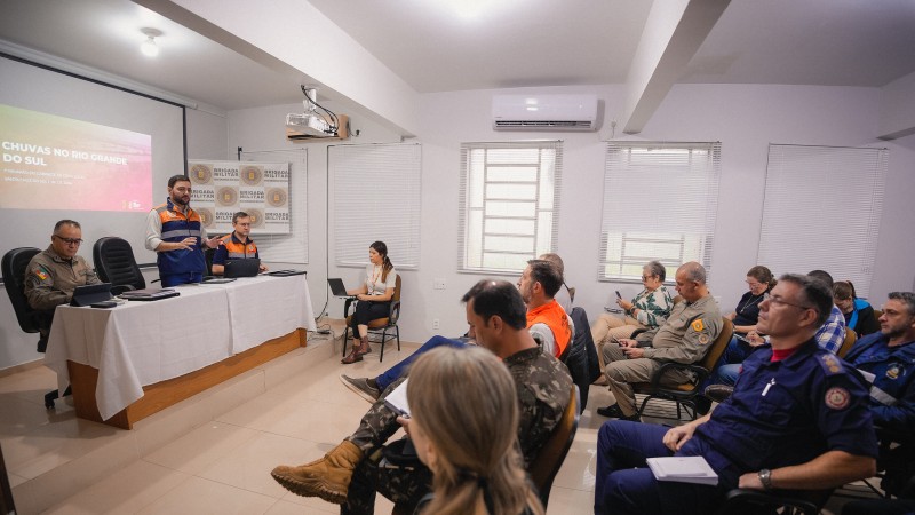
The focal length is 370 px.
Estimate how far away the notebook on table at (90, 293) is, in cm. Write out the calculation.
Edges: (69, 302), (112, 296)
True span ≈ 26.0 cm
Span in the image = √((112 - 69)² + (302 - 296)²) = 43 px
Depth = focal length × true span / span in the image = 370 × 26.0 / 43 = 223.7 cm
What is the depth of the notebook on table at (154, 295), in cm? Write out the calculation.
Edges: (120, 295), (180, 294)
True span ≈ 39.5 cm
Span in the image = √((180 - 120)² + (295 - 294)²) = 60 px
Depth = focal length × true span / span in the image = 370 × 39.5 / 60 = 243.6 cm
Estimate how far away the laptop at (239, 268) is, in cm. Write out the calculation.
Edges: (224, 268), (259, 267)
True span ≈ 32.1 cm
Span in the image = √((259 - 224)² + (268 - 267)²) = 35 px
Depth = focal length × true span / span in the image = 370 × 32.1 / 35 = 339.3 cm
